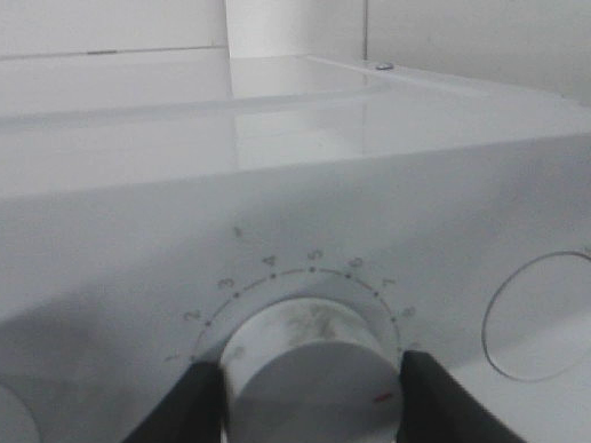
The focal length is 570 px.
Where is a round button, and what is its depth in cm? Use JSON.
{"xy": [548, 314], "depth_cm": 13.5}
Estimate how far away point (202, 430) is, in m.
0.097
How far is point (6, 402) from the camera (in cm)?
10.2
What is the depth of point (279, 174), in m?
0.108
